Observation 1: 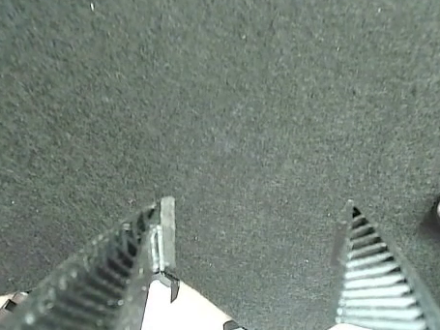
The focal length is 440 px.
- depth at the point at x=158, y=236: 5 inches
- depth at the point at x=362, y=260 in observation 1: 4 inches
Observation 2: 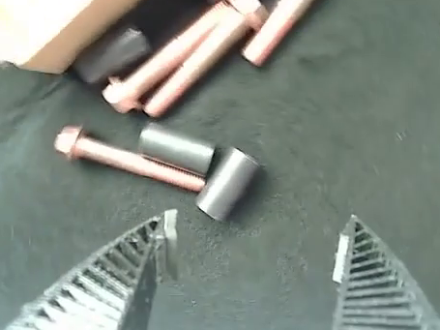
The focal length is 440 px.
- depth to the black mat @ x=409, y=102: 8 inches
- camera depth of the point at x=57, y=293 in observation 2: 4 inches
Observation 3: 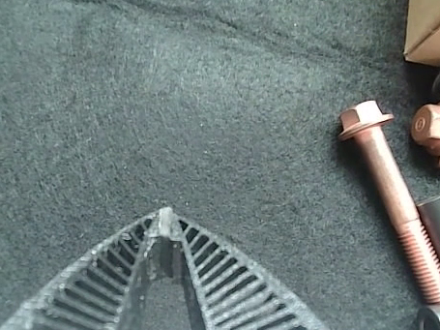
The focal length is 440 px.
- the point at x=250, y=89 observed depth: 6 inches
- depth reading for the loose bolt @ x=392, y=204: 6 inches
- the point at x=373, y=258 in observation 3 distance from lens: 6 inches
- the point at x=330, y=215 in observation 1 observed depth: 9 inches
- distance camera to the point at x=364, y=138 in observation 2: 8 inches
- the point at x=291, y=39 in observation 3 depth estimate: 7 inches
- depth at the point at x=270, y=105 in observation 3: 6 inches
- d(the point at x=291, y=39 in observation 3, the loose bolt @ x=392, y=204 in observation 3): 3 inches
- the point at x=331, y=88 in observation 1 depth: 8 inches
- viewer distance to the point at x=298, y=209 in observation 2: 9 inches
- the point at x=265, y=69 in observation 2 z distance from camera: 8 inches
